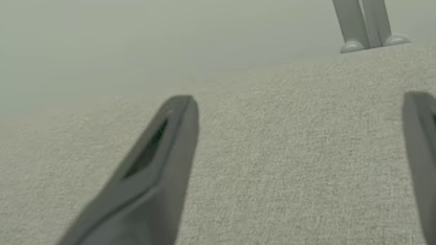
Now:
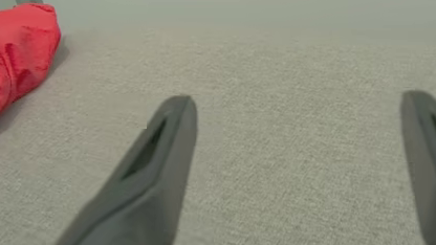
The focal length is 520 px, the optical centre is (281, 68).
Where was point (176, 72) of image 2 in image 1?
[44, 154]
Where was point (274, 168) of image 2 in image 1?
hidden
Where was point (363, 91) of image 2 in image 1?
[211, 124]
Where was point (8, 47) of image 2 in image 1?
out of view
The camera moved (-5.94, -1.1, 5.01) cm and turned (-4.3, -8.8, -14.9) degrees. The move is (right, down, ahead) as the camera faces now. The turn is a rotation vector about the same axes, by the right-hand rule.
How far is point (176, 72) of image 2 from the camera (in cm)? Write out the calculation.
Same point in image 1: (44, 154)
Lens distortion: small
With the camera's turn undone = (44, 154) rotated by (4.3, 8.8, 14.9) degrees = (127, 61)
Parallax in x = 127 - 176 = -49 px
Pixels from centre = 127 - 281 = -154 px
Depth = (focal length * move right - pixels from centre * move ahead) / parallax = (520 * (-5.94) - (-154) * 5.01) / (-49) = (-3088.8 - (-771.54)) / (-49) = -2317.26 / (-49) = 47.3 cm
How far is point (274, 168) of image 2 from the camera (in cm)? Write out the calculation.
Same point in image 1: hidden, so can't triangulate
Depth ~ 32.2 cm
